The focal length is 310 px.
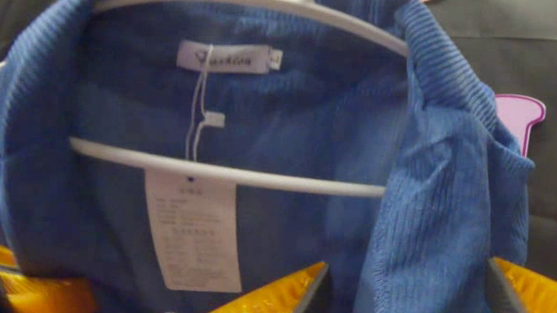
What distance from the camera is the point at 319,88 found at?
14.0cm

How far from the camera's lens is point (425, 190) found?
121 mm

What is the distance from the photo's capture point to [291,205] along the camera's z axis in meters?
0.15

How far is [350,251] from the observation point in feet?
0.49

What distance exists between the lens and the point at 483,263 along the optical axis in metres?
0.12

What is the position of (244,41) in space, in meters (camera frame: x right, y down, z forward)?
(-0.019, -0.056, 0.127)

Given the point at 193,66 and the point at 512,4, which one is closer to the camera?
the point at 193,66

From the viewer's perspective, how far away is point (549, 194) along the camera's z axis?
343 millimetres

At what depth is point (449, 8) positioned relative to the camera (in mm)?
518

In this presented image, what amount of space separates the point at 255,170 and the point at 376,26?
98 mm

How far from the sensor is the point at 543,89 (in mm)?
345

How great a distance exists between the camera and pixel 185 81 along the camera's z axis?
125 mm

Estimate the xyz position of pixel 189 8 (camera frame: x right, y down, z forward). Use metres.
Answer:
(-0.047, -0.070, 0.116)

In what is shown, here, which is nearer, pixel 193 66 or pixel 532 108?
pixel 193 66

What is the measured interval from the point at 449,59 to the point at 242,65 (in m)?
0.10

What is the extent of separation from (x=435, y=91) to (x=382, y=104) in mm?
28

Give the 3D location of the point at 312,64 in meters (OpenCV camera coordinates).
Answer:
(0.014, -0.048, 0.136)

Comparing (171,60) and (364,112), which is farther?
(364,112)

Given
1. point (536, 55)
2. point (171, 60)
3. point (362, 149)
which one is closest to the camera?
point (171, 60)

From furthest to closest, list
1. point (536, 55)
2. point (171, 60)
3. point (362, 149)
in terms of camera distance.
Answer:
point (536, 55) → point (362, 149) → point (171, 60)

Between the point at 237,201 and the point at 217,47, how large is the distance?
7.6cm

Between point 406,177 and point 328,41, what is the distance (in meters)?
0.08
